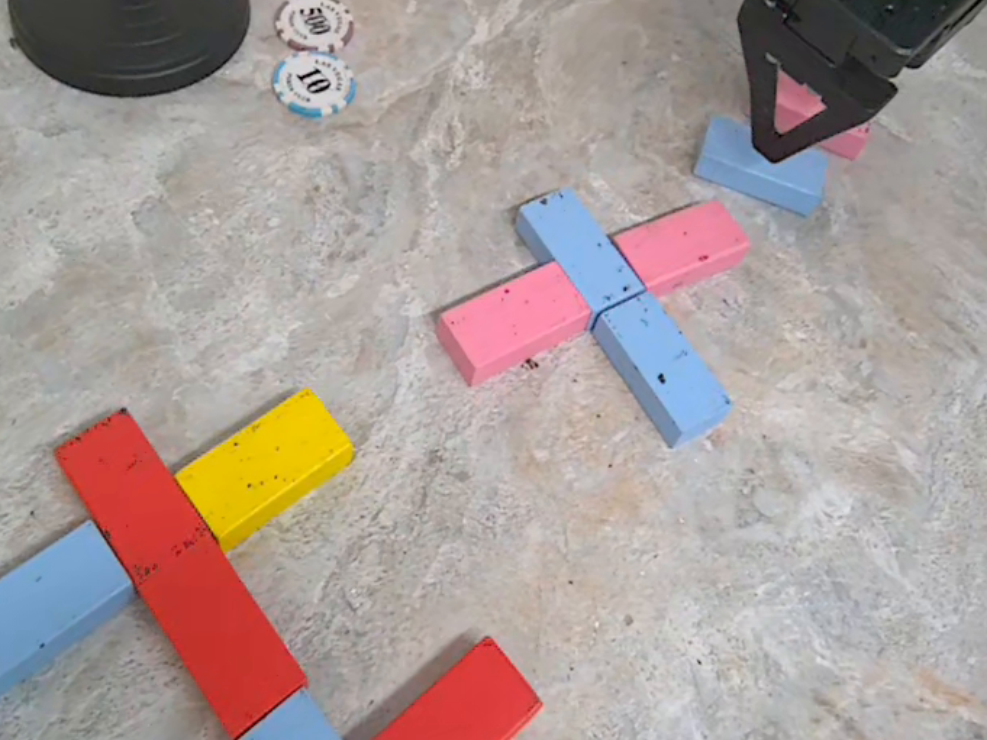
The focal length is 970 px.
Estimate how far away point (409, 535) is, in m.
0.371
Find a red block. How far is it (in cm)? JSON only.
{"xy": [455, 727], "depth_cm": 32.6}
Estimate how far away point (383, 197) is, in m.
0.451
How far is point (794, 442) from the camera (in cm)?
41.8
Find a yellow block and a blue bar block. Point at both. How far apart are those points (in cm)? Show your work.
Yellow block: pixel (292, 451), depth ≈ 36.7 cm
Blue bar block: pixel (677, 390), depth ≈ 40.7 cm
Gap across the image ≈ 15.5 cm
Depth gap = 40.7 − 36.7 = 4.0 cm
Distance = √(gap across the image² + depth gap²) = √(15.5² + 4.0²) = 16.0 cm
